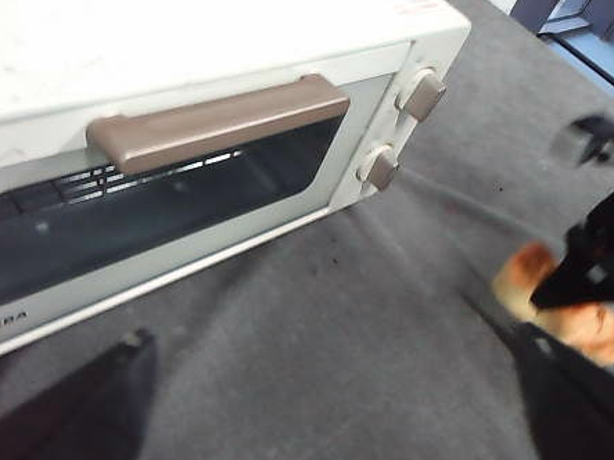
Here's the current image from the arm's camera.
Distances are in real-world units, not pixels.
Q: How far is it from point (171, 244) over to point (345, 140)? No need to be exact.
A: 0.14 m
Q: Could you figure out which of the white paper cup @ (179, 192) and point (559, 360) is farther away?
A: I can't find the white paper cup in this picture.
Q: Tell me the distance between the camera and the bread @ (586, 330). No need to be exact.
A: 0.47 m
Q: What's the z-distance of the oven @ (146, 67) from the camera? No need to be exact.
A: 0.27 m
